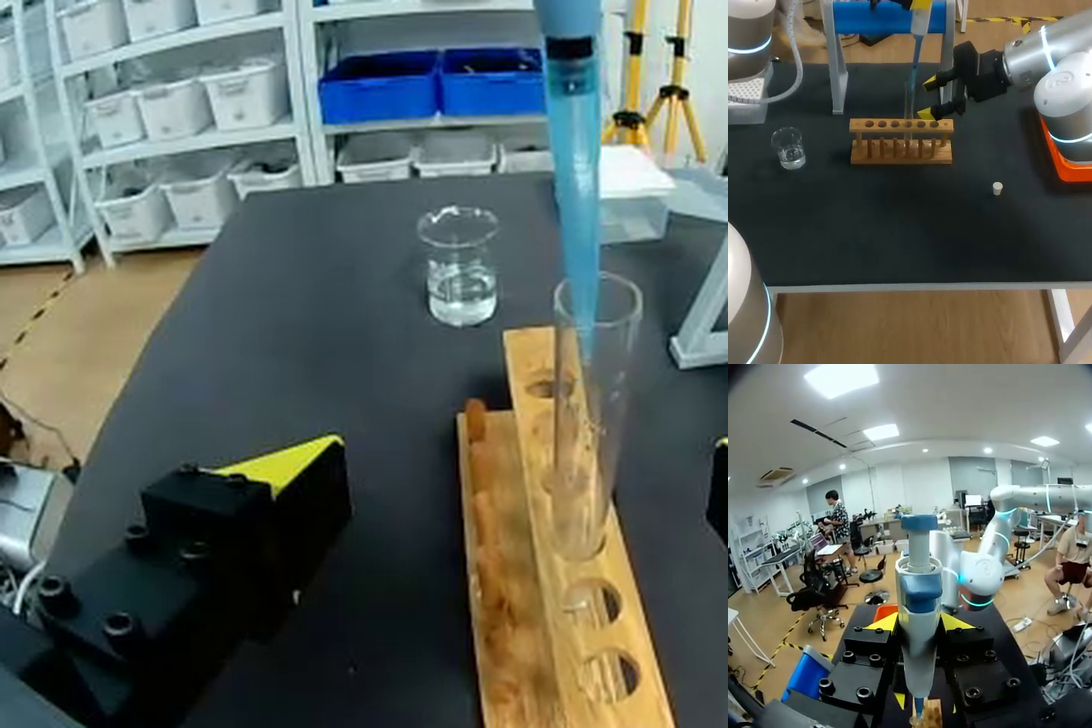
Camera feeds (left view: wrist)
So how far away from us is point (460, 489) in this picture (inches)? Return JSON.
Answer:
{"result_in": 12.4}
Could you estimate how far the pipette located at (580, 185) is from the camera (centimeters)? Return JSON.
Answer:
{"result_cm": 7.5}
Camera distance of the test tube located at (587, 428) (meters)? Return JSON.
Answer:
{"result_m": 0.125}
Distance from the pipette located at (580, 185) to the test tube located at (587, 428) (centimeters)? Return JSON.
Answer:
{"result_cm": 7.3}
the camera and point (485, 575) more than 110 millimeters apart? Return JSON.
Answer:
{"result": true}
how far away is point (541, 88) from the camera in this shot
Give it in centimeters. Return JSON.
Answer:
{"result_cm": 146.0}
